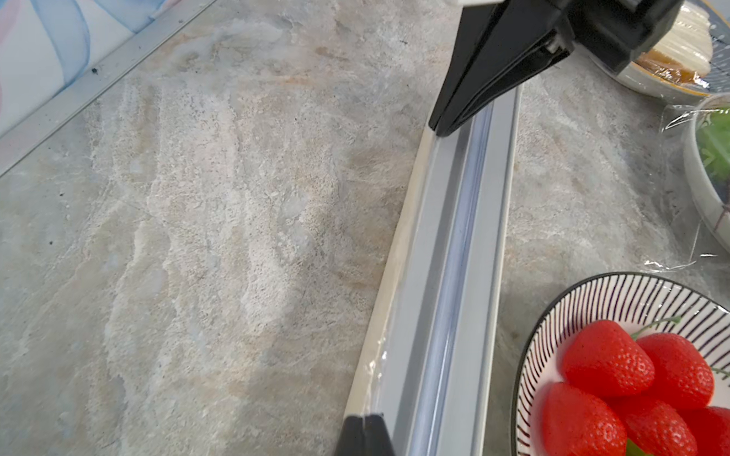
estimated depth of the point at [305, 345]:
21.0 cm
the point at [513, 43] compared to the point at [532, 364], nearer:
The point at [513, 43]
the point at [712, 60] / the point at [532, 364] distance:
38.0 cm
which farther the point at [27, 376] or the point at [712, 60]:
The point at [712, 60]
